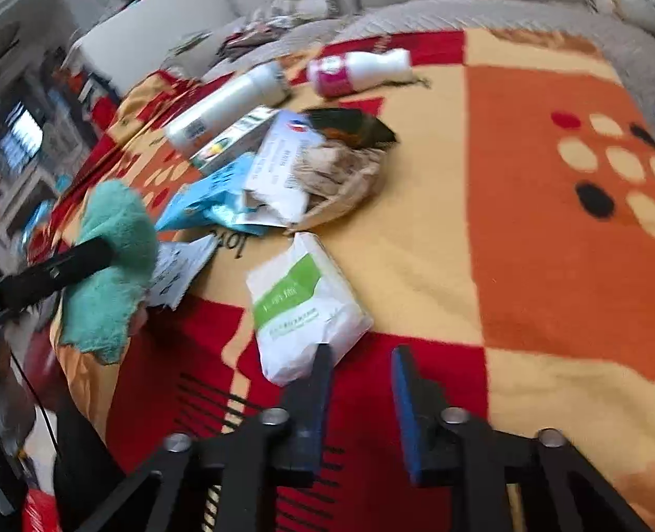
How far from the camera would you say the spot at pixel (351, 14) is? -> about 51.5 in
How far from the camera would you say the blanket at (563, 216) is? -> about 5.8 in
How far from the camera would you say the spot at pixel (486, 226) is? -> about 6.5 in
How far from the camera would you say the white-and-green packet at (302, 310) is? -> about 6.0 in
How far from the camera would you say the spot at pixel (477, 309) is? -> about 5.6 in
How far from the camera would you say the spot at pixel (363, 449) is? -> about 4.9 in
